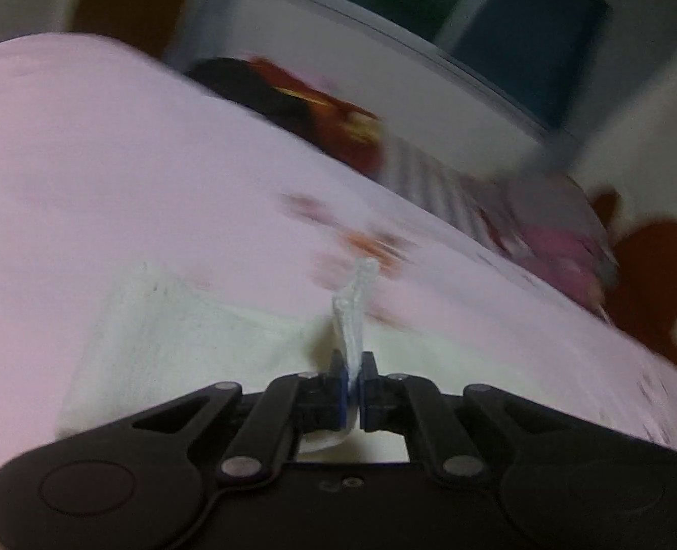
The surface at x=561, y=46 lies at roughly 1341 millimeters from the camera.
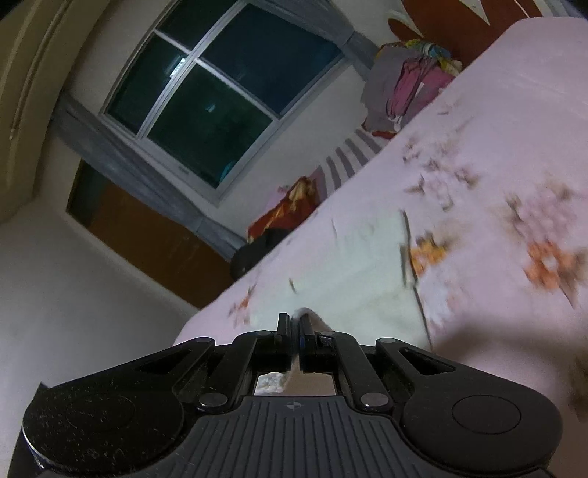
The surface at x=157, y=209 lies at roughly 2032 millimeters from the camera.
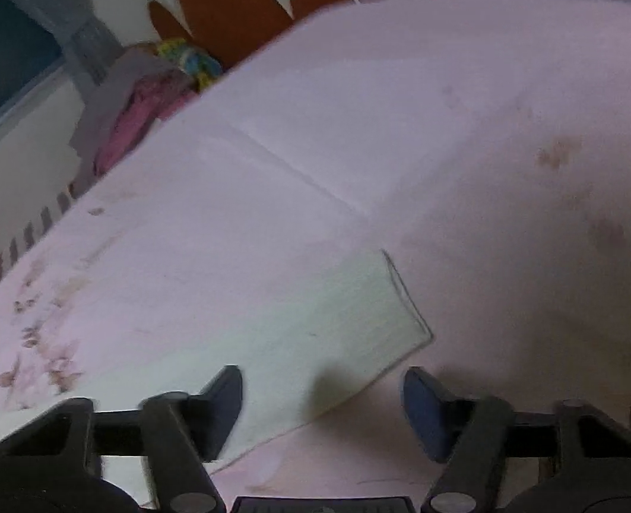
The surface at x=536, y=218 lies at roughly 212 millimeters from the camera.
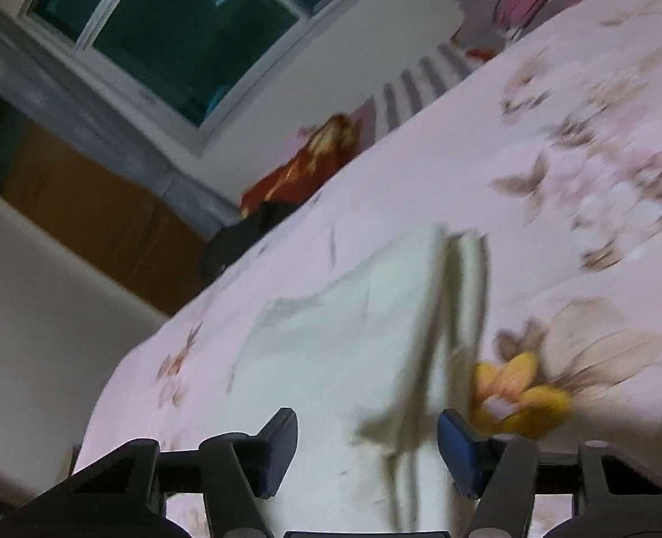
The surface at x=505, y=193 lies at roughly 283 millimeters from the camera.
